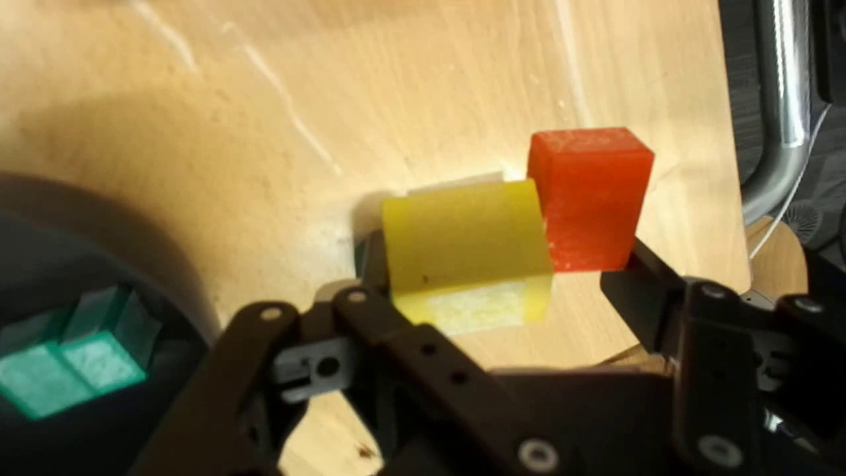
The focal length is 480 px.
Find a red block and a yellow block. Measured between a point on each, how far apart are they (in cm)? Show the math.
Red block: pixel (591, 205), depth ≈ 14.1 cm
Yellow block: pixel (463, 235), depth ≈ 13.5 cm
Difference in the image plane ≈ 3.9 cm
Depth difference = 14.1 - 13.5 = 0.6 cm
Straight-line distance = sqrt(difference in the image plane^2 + depth difference^2) = sqrt(3.9^2 + 0.6^2) = 3.9 cm
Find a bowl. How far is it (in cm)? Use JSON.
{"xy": [66, 274], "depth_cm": 23.5}
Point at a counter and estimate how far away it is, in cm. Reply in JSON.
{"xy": [429, 86], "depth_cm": 22.4}
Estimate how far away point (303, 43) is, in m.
0.21
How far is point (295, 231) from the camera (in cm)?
25.0
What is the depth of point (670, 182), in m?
0.28
